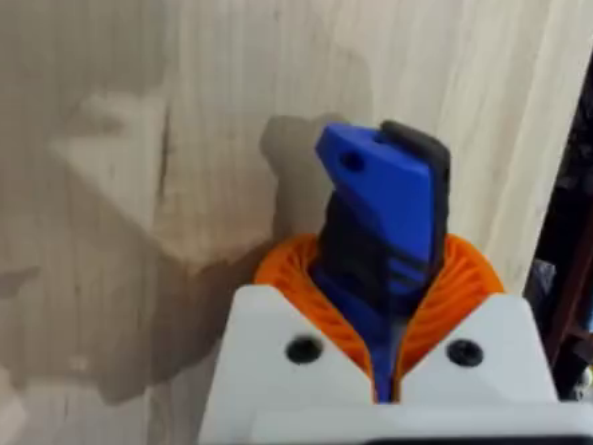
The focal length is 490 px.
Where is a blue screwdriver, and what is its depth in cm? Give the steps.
Position in the image: (374, 188)
Opposite edges: (318, 258), (441, 264)
Size in pixels = sqrt((441 - 318)^2 + (264 - 258)^2) = 123 px
Real size ≈ 4.3 cm
Depth = focal length * real size / size in pixels = 490 * 4.3 / 123 = 17.1 cm
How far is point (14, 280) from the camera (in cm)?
12.8
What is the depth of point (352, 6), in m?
0.18
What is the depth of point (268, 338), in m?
0.14
